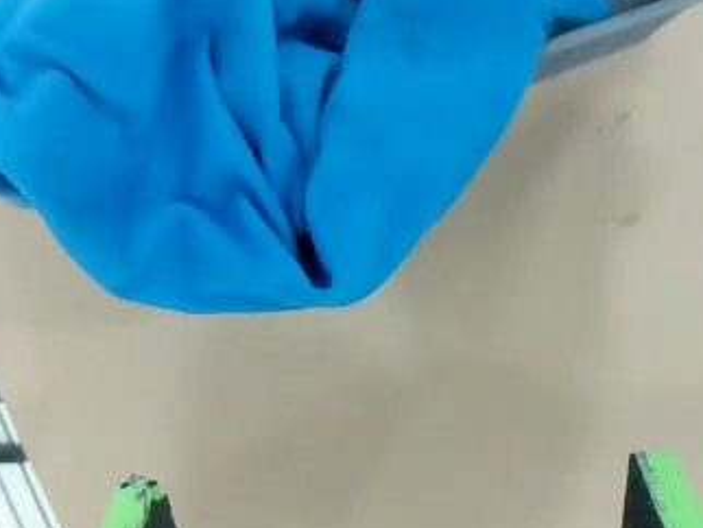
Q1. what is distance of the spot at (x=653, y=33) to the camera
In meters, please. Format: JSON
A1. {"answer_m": 0.422}

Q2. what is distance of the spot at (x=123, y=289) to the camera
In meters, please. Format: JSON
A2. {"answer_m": 0.272}

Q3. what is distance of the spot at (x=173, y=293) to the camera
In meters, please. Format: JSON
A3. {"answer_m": 0.280}

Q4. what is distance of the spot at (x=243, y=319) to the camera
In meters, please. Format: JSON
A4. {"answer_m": 0.464}

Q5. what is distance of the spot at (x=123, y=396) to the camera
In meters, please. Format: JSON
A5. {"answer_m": 0.478}

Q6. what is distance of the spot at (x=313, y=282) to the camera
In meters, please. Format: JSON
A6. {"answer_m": 0.282}

